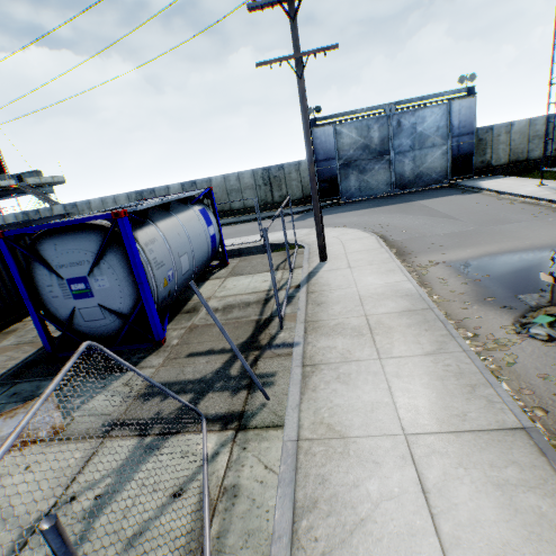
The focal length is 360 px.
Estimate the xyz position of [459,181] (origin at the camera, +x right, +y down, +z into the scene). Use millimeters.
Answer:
(13244, -6902, 27280)

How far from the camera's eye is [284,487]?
3.83 meters

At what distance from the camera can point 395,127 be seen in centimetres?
2773

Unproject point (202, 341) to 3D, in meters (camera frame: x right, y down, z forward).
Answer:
(-1.70, 1.44, 7.89)

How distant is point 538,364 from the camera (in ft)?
18.3

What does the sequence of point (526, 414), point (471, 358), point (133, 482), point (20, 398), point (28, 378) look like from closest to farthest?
1. point (133, 482)
2. point (526, 414)
3. point (471, 358)
4. point (20, 398)
5. point (28, 378)

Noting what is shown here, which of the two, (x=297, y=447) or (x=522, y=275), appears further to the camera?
(x=522, y=275)

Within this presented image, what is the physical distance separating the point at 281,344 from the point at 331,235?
33.5ft

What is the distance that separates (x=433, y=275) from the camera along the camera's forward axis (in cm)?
1009

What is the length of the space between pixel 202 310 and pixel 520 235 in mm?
10715

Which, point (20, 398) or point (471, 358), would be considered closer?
point (471, 358)

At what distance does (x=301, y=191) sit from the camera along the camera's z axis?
29.7m

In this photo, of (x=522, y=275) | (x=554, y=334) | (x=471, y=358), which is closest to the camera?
(x=471, y=358)

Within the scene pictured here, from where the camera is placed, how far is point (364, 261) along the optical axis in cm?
1176

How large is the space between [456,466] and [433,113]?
2870 centimetres

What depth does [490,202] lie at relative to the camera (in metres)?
18.9

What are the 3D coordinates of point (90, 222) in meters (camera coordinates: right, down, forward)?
(-3.96, -1.15, 7.64)

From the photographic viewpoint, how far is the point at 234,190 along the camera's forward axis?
98.9 feet

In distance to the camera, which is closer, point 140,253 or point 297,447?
point 297,447

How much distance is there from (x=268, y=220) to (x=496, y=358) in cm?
2201

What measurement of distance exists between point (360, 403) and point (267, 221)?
2214 cm

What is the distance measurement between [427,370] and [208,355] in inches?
161

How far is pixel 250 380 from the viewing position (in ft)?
19.8
